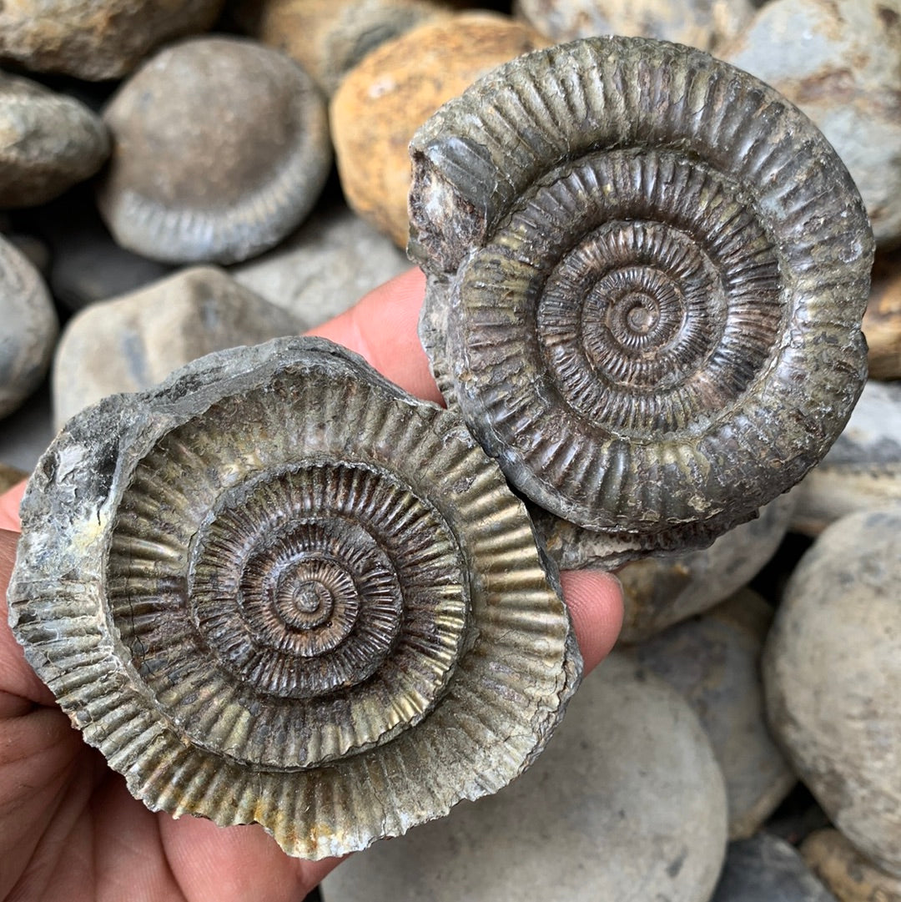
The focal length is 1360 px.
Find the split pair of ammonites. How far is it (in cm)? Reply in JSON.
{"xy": [382, 511], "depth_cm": 21.6}
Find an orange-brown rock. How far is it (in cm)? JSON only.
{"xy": [410, 103], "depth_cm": 29.6}
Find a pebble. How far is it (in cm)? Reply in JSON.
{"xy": [158, 335], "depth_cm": 29.5}
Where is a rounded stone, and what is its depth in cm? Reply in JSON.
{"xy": [727, 701], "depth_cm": 30.2}
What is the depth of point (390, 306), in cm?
27.0
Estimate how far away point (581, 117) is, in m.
0.223
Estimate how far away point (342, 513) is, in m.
0.215
